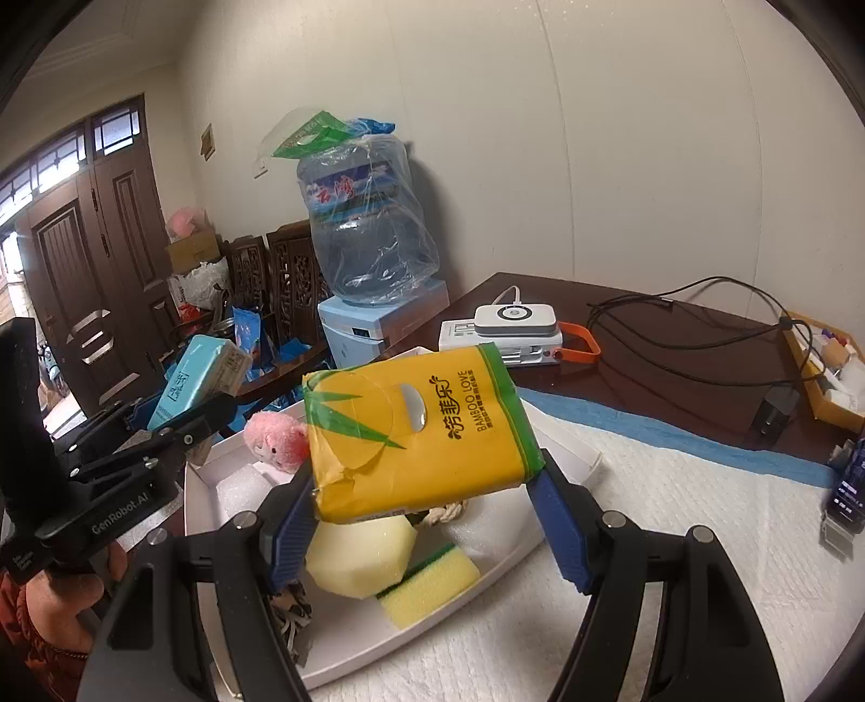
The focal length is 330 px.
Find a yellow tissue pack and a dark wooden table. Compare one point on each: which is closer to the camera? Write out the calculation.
Yellow tissue pack: at (417, 432), depth: about 10.2 cm
Dark wooden table: at (676, 396), depth: about 29.6 cm
Depths: 10.2 < 29.6
Closer: yellow tissue pack
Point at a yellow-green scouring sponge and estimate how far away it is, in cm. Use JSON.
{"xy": [427, 586], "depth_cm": 15.6}
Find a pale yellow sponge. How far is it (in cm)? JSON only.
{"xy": [360, 557], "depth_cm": 15.3}
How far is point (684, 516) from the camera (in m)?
0.184
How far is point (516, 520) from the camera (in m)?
0.225
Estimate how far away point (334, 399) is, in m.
0.106
